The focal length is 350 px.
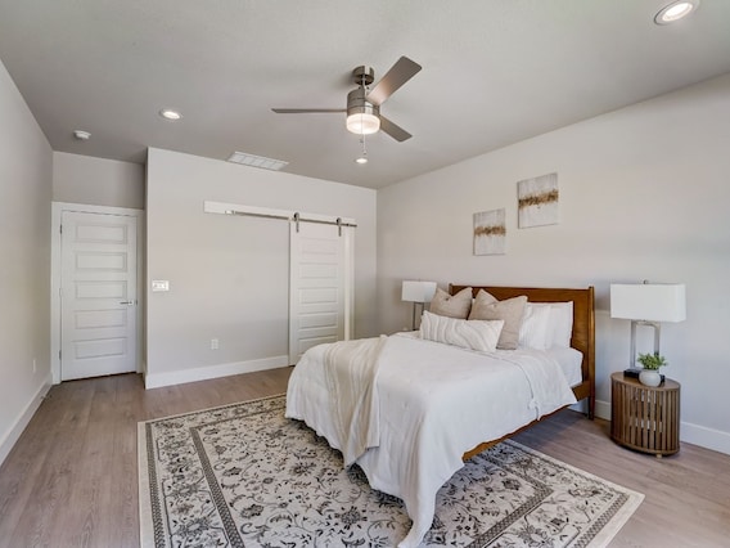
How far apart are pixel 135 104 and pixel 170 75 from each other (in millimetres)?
704

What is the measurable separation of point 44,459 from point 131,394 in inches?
55.4

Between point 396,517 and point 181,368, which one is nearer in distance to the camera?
point 396,517

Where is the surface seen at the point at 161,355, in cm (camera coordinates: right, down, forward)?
(-237, 95, 411)

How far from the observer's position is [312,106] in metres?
3.00

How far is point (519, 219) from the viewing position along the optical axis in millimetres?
3832

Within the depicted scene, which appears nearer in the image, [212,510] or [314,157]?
[212,510]

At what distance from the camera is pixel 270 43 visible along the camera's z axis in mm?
2224

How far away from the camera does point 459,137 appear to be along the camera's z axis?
3.70m

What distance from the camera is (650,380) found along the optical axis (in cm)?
257

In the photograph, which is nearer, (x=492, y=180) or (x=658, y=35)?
(x=658, y=35)

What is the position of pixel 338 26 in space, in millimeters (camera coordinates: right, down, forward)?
(-154, -1455, 2061)

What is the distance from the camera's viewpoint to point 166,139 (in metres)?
3.81

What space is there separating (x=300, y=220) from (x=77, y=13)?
3.25m

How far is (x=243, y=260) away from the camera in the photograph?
4703 mm

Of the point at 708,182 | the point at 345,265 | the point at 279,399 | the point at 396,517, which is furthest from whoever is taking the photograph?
the point at 345,265

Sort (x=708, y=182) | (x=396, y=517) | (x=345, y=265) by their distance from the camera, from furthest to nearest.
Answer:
1. (x=345, y=265)
2. (x=708, y=182)
3. (x=396, y=517)

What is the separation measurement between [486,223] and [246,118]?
284 cm

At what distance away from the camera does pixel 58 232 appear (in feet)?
14.0

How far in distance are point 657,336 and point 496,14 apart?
8.66 ft

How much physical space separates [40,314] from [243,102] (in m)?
3.08

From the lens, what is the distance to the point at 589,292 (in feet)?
10.4

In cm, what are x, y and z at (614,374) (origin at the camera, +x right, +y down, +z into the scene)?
(204, 82, 284)
